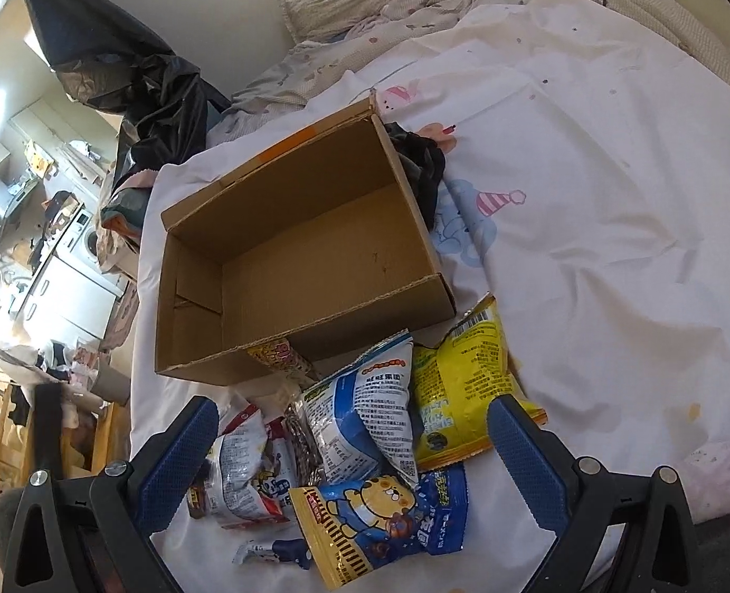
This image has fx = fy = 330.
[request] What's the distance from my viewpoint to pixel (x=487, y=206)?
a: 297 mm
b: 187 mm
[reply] a
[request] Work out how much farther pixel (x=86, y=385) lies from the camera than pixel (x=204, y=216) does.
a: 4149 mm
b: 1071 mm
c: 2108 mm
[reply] b
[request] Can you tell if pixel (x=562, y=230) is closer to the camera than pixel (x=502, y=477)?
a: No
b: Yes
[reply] a
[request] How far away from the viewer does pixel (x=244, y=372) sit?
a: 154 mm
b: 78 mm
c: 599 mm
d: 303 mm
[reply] d
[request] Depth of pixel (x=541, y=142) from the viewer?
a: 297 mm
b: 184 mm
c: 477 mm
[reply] a
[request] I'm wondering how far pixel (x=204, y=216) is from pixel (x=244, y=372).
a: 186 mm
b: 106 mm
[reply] a
